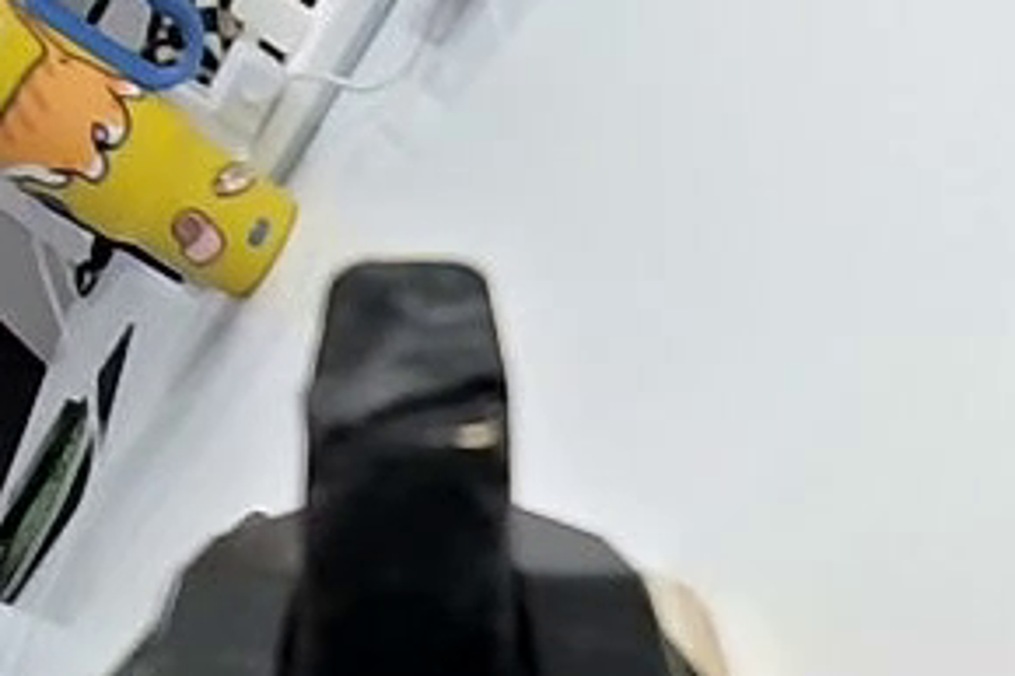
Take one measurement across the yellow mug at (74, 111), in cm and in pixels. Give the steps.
True size ≈ 7.6 cm
Edges: (33, 190), (101, 60)
Apparent size = √((101 − 33)² + (190 − 60)²) = 147 px
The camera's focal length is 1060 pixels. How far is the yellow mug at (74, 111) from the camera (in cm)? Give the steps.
Depth = focal length × true size / apparent size = 1060 × 7.6 / 147 = 54.8 cm
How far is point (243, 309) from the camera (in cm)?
60.9
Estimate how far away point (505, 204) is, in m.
0.334
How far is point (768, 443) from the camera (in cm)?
18.2
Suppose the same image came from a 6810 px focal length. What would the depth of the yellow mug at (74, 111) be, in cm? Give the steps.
Depth = focal length × true size / apparent size = 6810 × 7.6 / 147 = 352.1 cm
